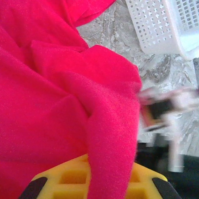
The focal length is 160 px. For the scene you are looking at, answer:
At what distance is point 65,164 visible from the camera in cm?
7.4

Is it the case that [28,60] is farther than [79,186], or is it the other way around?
[28,60]

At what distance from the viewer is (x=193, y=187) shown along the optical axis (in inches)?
5.54

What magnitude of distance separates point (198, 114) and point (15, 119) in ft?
1.76

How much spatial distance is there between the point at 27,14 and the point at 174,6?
0.41 m

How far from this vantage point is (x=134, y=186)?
0.190ft

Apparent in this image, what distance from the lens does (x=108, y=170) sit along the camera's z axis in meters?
0.07

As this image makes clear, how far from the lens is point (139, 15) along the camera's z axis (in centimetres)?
32.6

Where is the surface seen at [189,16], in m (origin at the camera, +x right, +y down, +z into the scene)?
(0.246, -0.226, 0.445)

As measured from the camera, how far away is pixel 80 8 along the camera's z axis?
0.886 ft

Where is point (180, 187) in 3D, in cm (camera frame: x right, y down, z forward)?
(7.1, 7.8, 14.4)

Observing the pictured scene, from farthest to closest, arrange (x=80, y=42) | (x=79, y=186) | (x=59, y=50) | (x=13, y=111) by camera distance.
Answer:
(x=80, y=42) > (x=59, y=50) > (x=13, y=111) > (x=79, y=186)

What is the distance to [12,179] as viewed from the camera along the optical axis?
0.19 metres

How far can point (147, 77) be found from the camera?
1.255 ft

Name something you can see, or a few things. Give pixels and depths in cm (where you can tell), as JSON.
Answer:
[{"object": "basket", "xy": [178, 25]}, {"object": "shirt", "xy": [24, 103], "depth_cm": 20.9}]

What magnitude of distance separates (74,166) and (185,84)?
50.1 cm

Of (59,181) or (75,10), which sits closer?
(59,181)

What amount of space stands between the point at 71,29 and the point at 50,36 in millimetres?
34
